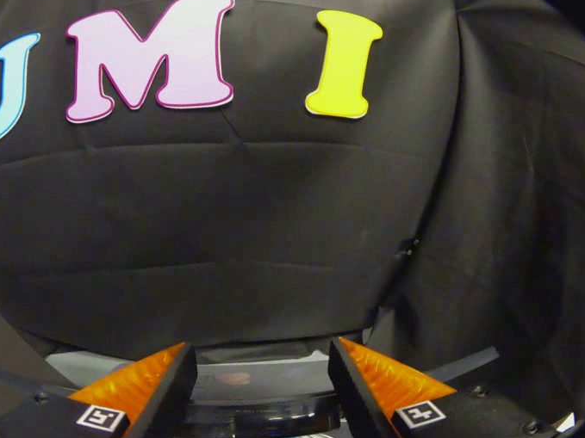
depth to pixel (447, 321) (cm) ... 67.6
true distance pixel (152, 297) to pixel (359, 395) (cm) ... 71.0
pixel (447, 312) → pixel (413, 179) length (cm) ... 43.9
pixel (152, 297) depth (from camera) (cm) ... 65.4
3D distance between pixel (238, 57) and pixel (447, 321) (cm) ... 91.0
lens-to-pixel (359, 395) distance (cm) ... 8.7
